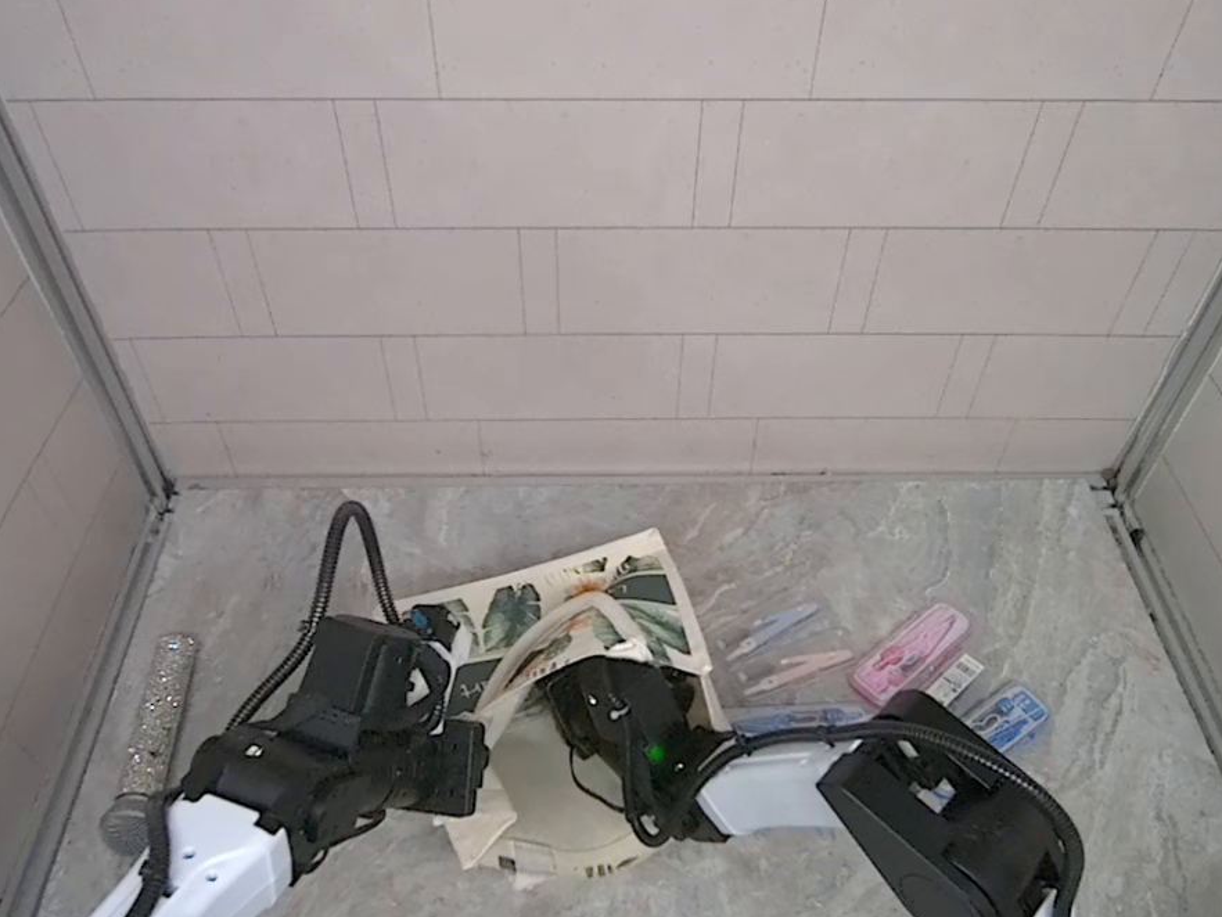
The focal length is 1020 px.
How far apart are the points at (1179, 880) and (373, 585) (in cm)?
74.5
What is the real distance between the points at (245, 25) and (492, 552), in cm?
54.9
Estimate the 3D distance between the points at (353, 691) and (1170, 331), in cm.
95.0
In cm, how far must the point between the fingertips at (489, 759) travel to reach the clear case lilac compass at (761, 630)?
37.2
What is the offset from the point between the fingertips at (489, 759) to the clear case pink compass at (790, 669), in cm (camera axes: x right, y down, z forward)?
28.0, -4.8, 22.6
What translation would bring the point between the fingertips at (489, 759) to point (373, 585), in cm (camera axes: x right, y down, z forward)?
-7.1, -14.0, -9.6
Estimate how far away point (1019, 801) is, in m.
0.576
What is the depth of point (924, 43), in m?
0.871
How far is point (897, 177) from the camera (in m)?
0.964
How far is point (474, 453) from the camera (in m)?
1.227
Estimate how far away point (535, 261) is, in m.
1.025
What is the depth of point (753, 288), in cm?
105.5
